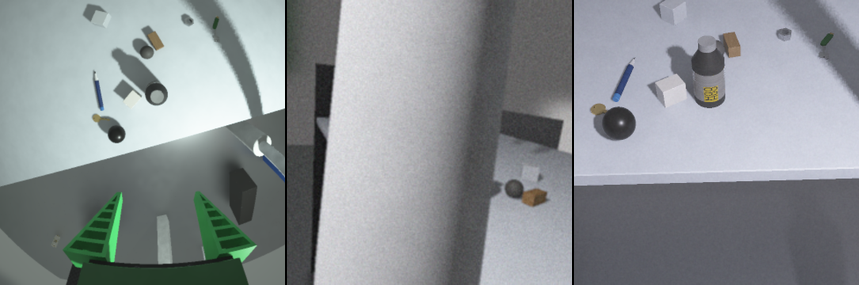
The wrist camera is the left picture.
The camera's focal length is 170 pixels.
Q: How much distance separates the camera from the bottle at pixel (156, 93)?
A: 36 cm
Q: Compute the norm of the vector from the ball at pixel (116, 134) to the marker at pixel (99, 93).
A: 14 cm
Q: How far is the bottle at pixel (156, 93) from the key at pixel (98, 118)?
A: 24 cm
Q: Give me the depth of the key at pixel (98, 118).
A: 52 cm
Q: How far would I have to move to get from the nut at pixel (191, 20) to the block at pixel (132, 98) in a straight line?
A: 30 cm
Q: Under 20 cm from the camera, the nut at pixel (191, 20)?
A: No
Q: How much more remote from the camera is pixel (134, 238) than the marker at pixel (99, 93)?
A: 177 cm
